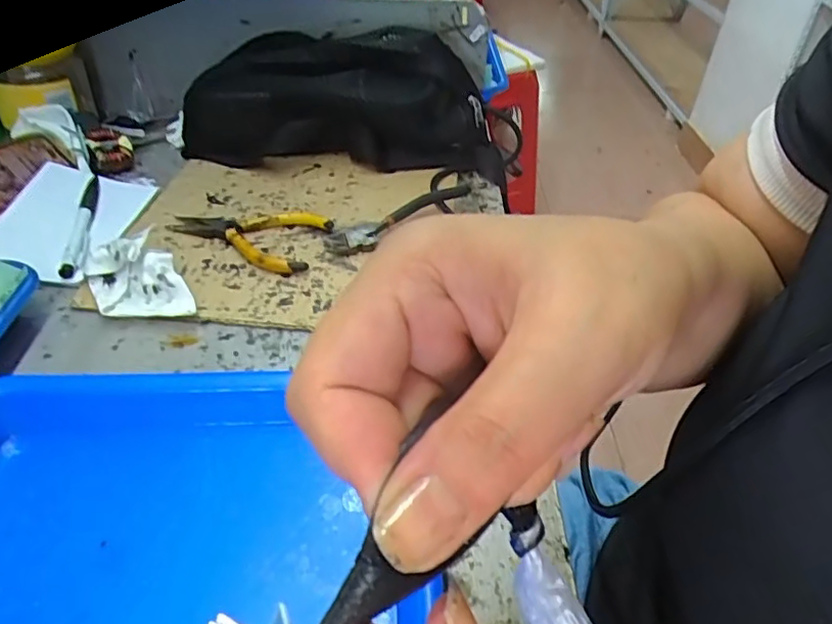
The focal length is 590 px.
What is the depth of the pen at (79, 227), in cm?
46.5
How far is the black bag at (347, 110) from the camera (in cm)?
53.4
